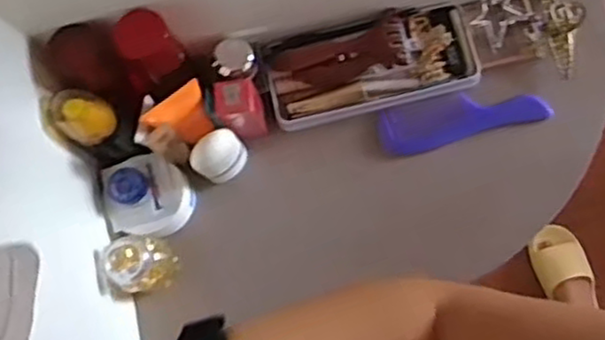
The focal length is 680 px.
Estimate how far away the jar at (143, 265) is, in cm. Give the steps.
Edges: (98, 265), (179, 265)
Physical span ~ 7.8 cm
Span in pixels = 179 - 98 = 81 px
Depth = focal length * physical span / span in pixels = 680 * 7.8 / 81 = 65.5 cm
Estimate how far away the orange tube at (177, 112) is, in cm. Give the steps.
Edges: (140, 126), (199, 84)
Physical span ~ 7.2 cm
Span in pixels = sqrt((199 - 140)**2 + (126 - 84)**2) = 72 px
Depth = focal length * physical span / span in pixels = 680 * 7.2 / 72 = 68.0 cm
